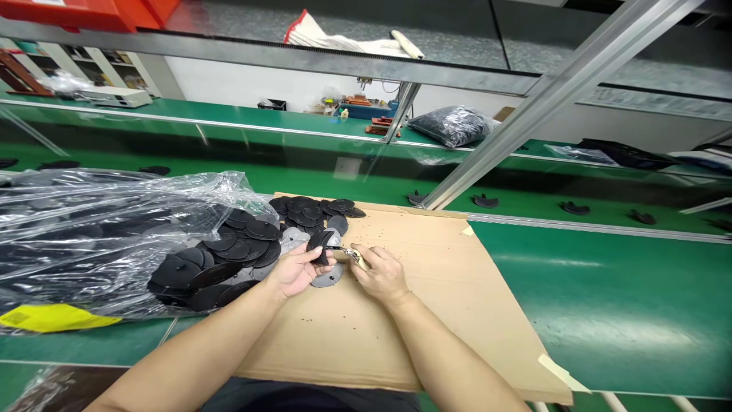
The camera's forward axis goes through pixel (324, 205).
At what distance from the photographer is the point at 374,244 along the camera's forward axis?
43.1 cm

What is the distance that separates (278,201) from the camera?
483mm

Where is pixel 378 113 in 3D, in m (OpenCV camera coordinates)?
(0.380, -0.859, 1.266)

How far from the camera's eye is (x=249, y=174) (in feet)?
9.424

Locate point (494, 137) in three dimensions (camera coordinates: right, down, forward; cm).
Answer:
(30.5, -16.1, 32.1)

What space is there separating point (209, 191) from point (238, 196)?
0.088 m

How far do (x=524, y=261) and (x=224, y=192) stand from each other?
709 millimetres

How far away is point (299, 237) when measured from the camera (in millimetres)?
400

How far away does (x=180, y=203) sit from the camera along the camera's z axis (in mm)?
300

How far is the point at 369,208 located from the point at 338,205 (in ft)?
0.291

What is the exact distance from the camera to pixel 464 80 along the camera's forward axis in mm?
264

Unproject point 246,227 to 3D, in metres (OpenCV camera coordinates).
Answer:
(-0.160, 0.061, 0.366)

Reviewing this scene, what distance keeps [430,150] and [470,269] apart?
91.1 cm

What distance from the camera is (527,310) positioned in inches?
13.86

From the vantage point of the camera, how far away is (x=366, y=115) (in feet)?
4.219

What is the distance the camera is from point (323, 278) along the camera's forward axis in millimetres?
343
